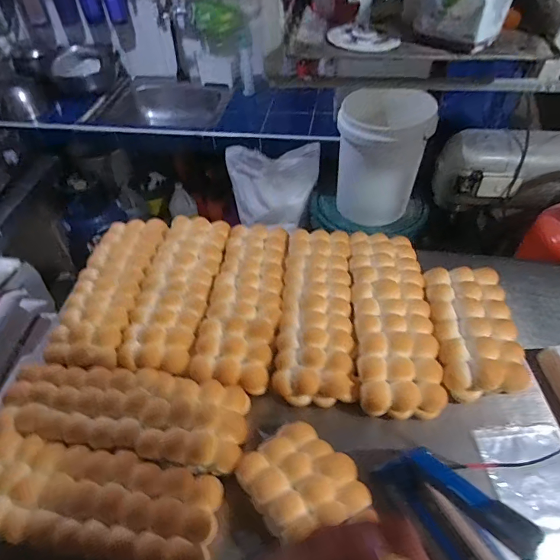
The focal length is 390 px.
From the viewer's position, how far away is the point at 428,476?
0.496 meters

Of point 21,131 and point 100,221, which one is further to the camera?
point 100,221

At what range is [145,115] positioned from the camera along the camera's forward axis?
2067 millimetres

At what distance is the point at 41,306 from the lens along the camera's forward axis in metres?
1.429

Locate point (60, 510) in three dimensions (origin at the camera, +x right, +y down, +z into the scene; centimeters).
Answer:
(-30.7, 32.4, 48.6)

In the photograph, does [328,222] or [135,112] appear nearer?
[328,222]

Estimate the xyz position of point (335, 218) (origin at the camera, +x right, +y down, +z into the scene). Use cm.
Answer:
(20.7, -21.8, 155.1)

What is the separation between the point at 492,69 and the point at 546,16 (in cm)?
8.0

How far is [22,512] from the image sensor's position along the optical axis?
483 mm

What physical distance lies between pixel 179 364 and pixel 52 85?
1999 mm

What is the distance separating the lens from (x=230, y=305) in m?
0.748

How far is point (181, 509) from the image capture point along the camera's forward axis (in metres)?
0.500

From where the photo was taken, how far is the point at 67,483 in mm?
515

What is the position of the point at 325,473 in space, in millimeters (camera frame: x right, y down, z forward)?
(65, 281, 524)

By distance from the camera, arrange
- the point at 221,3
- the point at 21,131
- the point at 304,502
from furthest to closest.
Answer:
the point at 221,3, the point at 21,131, the point at 304,502

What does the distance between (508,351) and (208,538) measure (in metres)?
0.561

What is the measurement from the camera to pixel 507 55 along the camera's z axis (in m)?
0.541

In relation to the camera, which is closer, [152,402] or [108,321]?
[152,402]

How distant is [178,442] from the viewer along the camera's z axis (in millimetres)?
565

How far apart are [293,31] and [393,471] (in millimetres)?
659

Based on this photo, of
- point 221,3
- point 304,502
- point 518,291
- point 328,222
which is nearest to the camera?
point 304,502

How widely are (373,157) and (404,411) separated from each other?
3.331ft

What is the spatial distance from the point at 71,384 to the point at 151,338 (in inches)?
5.98
